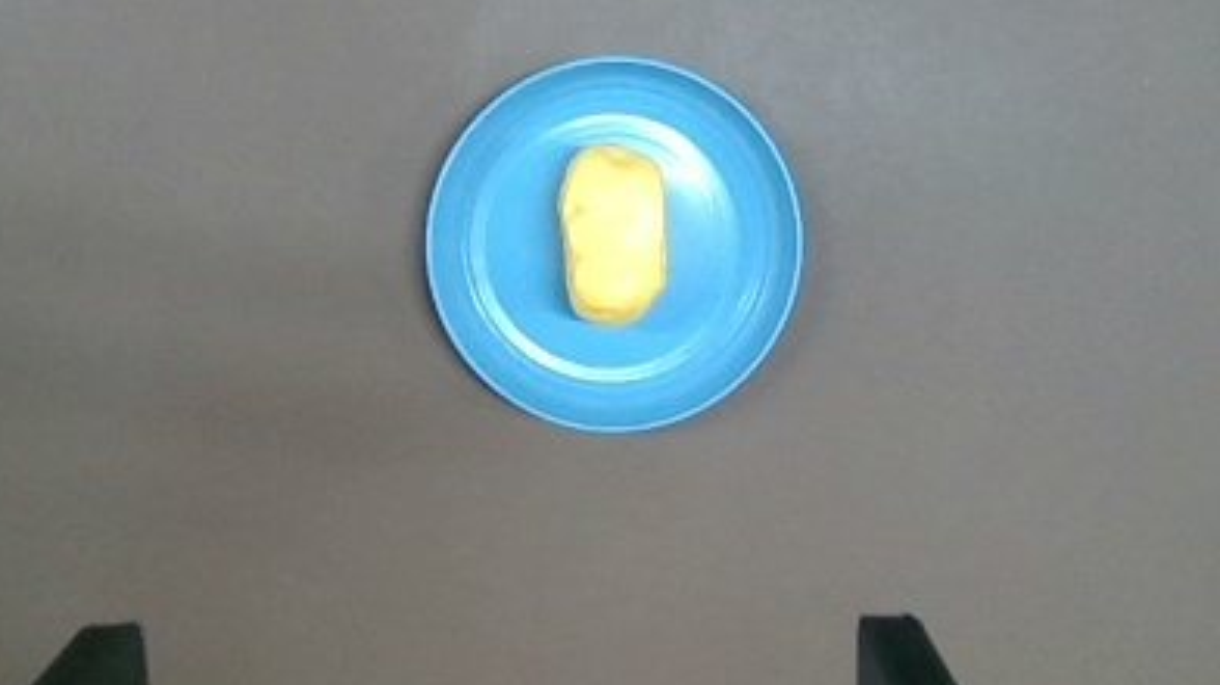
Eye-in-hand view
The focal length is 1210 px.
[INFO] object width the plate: 20 cm
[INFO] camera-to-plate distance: 65 cm
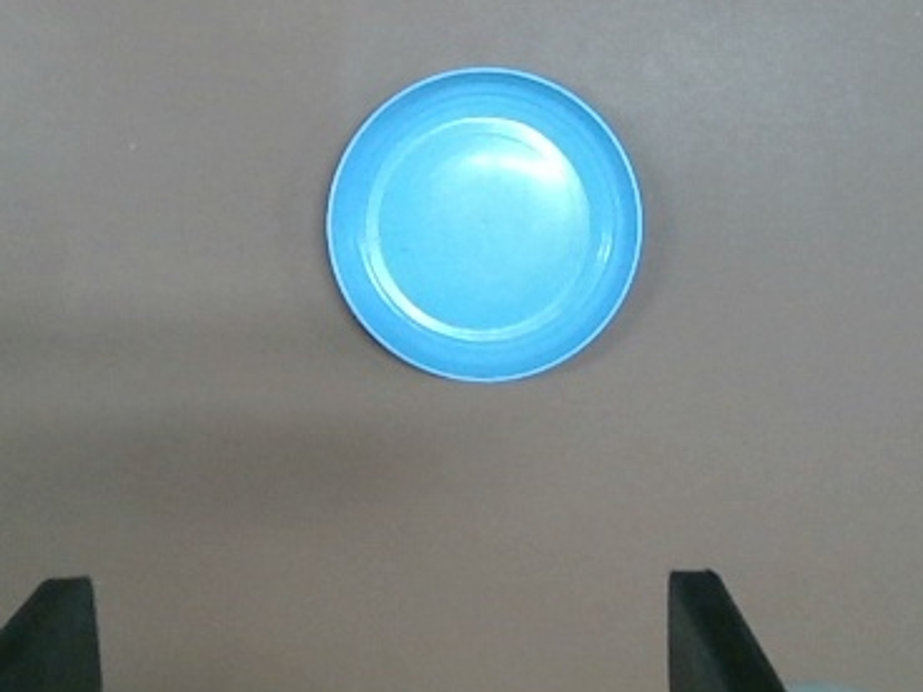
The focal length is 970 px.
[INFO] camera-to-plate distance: 62 cm
